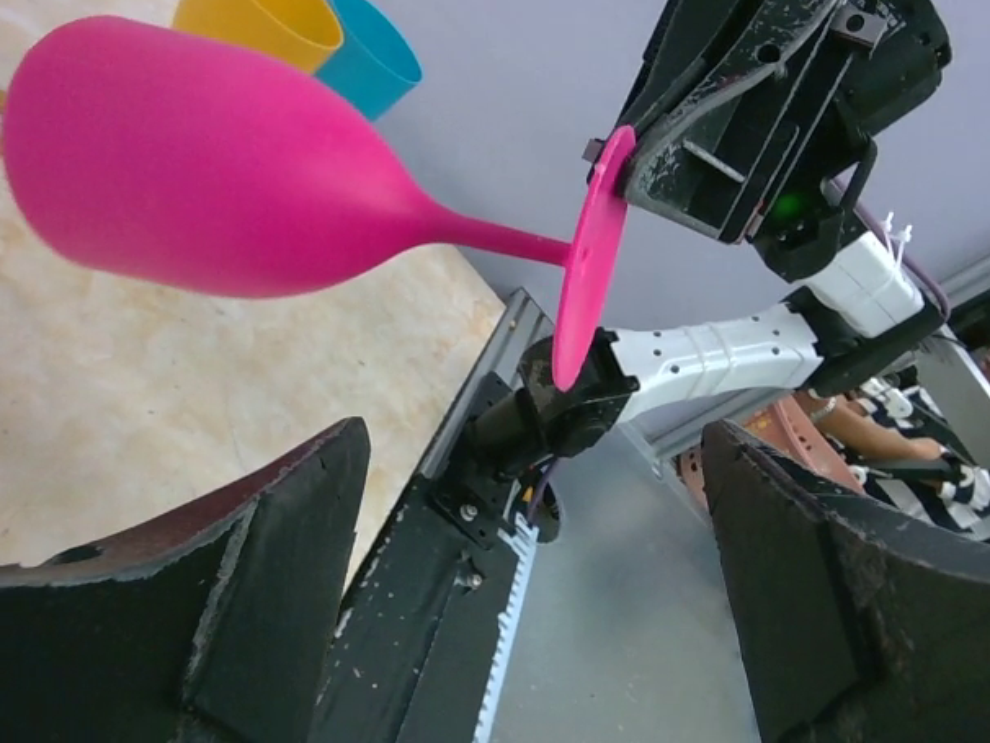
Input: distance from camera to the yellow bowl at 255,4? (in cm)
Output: around 34.1cm
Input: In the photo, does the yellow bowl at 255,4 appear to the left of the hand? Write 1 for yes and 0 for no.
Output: 1
